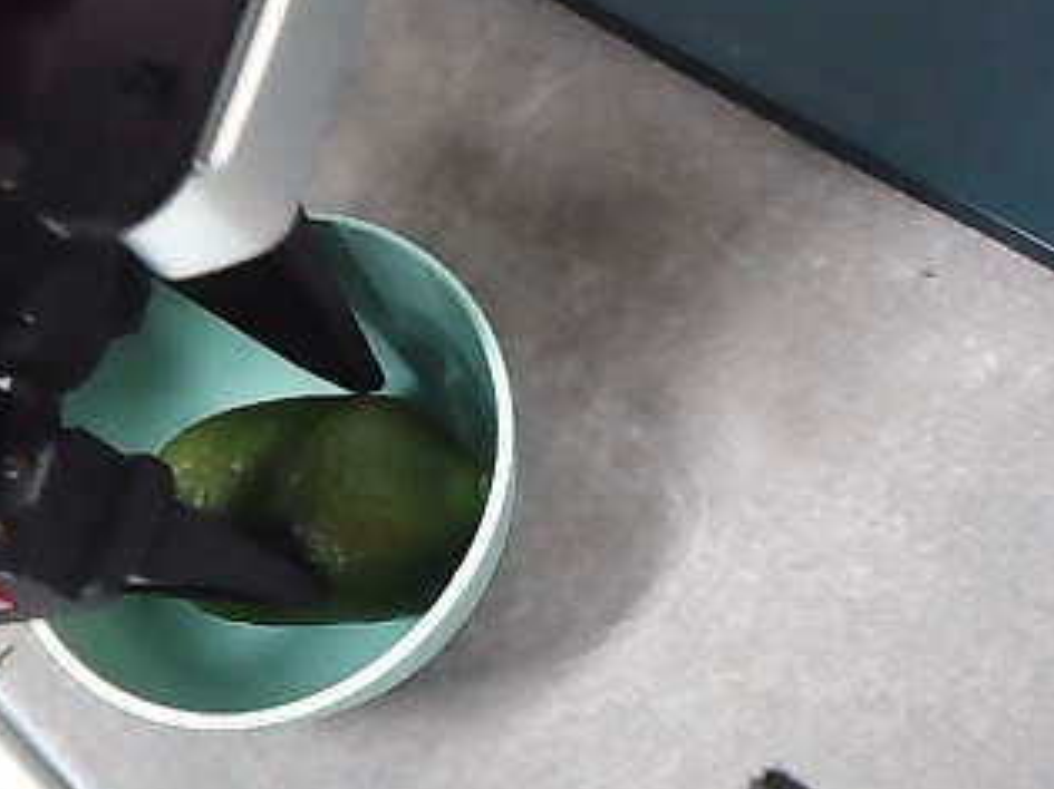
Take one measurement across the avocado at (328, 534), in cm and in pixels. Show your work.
Real size ≈ 5.0 cm
Endpoints: (322, 395), (333, 619)
Size in the image = √((333 − 322)² + (619 − 395)²) = 224 px
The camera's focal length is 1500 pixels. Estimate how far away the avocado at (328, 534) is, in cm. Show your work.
Depth = focal length × real size / size in the image = 1500 × 5.0 / 224 = 33.5 cm
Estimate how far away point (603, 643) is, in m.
0.348
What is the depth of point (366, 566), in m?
0.324
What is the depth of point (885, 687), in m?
0.325
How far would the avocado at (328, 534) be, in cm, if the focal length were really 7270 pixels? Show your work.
Depth = focal length × real size / size in the image = 7270 × 5.0 / 224 = 162.3 cm
